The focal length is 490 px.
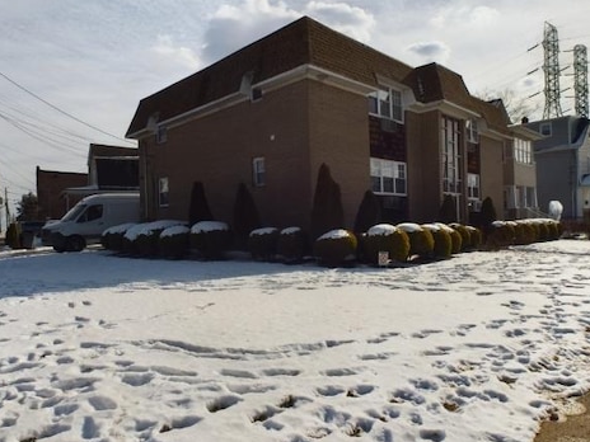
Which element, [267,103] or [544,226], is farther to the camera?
[544,226]

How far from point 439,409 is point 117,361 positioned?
3157 millimetres

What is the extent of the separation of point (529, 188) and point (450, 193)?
14.2 metres

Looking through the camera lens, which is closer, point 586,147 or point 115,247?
point 115,247

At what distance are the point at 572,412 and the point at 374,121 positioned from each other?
16327 millimetres

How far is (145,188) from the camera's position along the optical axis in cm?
2527

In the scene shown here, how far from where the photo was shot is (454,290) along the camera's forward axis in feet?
29.7

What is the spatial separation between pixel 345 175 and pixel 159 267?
7337 mm

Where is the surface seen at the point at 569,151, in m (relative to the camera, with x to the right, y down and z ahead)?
(23.23, -5.91, 41.73)

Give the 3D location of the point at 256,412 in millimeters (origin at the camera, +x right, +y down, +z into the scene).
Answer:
(-302, 1477, 3768)

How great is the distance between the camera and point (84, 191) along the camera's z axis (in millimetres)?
36612

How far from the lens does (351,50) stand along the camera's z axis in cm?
1784

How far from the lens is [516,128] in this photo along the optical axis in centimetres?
2982

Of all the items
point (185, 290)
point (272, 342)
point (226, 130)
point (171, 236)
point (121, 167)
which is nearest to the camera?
point (272, 342)

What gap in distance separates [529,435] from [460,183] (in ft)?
67.8

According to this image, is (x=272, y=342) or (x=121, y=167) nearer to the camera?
(x=272, y=342)

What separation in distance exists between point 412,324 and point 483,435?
9.59ft

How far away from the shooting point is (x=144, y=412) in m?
3.75

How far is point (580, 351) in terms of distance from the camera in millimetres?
5406

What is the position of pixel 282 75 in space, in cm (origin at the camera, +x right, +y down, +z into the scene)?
(-41, -490, 1621)

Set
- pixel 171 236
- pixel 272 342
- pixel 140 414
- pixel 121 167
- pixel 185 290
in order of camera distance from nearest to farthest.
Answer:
pixel 140 414
pixel 272 342
pixel 185 290
pixel 171 236
pixel 121 167

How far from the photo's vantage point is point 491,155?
27.6m

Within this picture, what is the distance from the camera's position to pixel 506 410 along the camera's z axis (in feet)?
12.7
